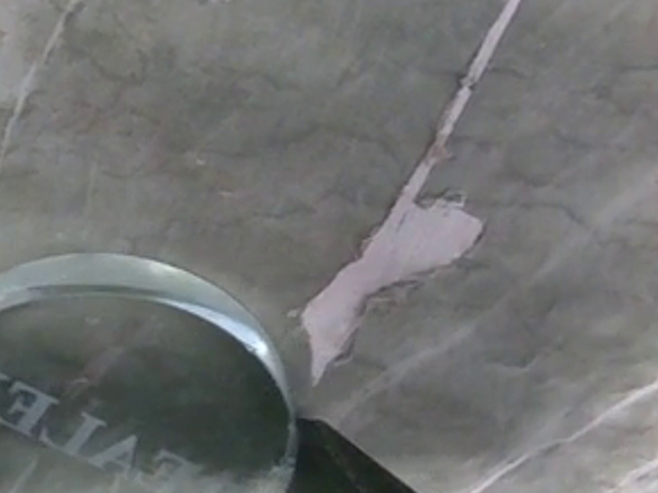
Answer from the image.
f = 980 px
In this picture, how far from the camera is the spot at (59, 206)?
Maybe 12.5 cm.

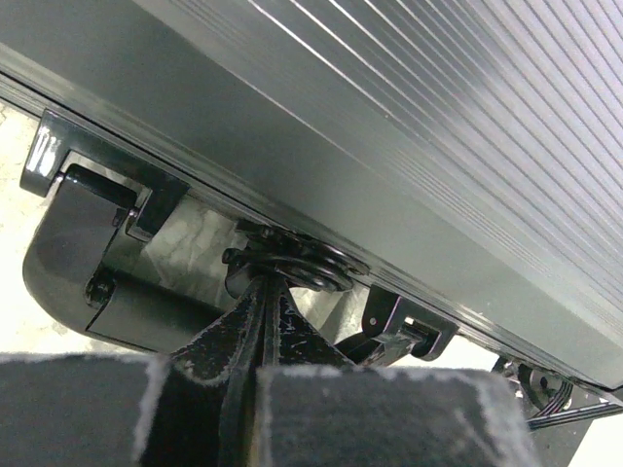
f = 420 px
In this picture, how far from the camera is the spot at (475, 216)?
Maybe 9.6 cm.

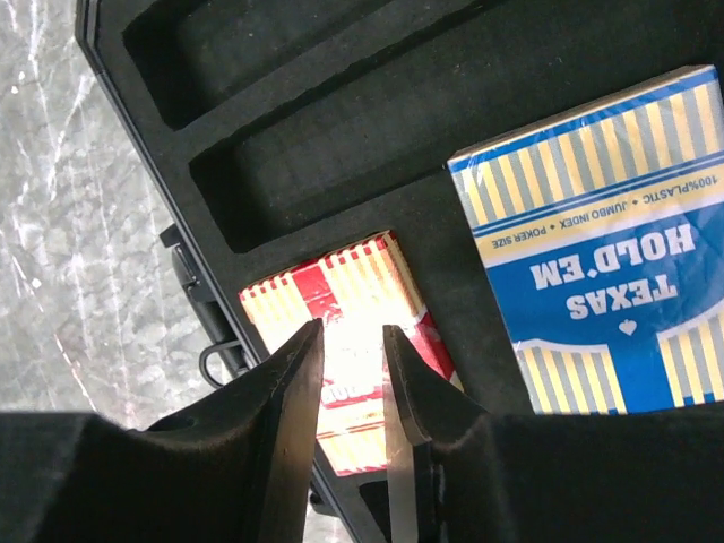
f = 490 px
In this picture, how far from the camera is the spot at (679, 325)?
Maybe 13.2 cm.

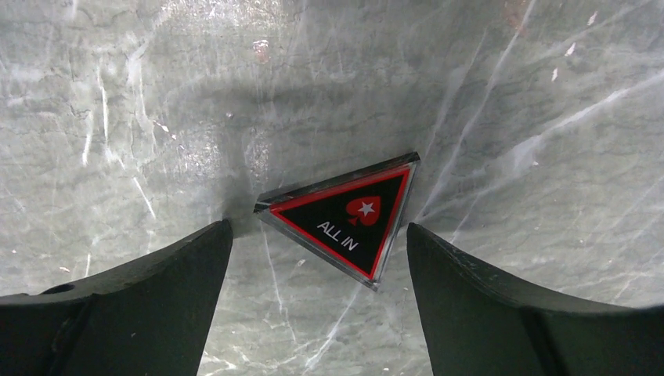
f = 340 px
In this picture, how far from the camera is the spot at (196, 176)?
Maybe 13.9 cm.

